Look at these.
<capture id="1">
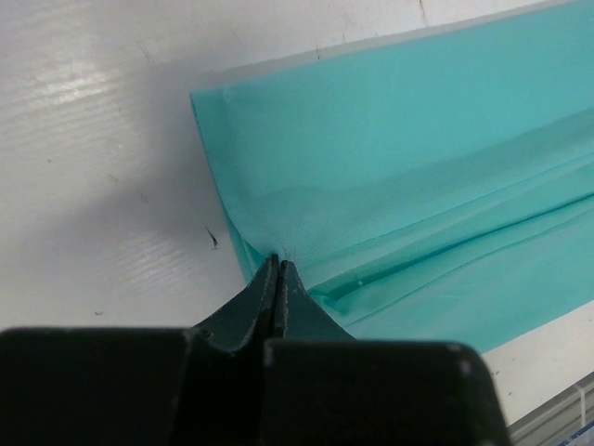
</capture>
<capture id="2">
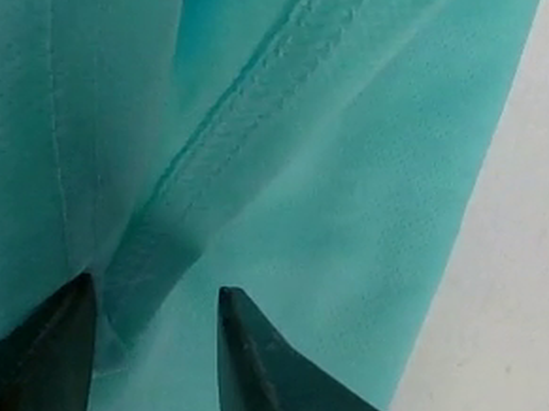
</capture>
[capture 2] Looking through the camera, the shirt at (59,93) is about 0.135 m away.
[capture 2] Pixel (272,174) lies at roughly 0.164 m from the camera.
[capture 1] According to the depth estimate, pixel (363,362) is 0.032 m from the camera.
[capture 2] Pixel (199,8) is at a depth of 0.147 m.
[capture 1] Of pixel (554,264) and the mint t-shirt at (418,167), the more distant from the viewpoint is pixel (554,264).
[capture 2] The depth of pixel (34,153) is 0.135 m.
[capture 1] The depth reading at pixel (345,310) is 0.227 m.
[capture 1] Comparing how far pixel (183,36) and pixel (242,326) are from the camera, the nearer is pixel (242,326).
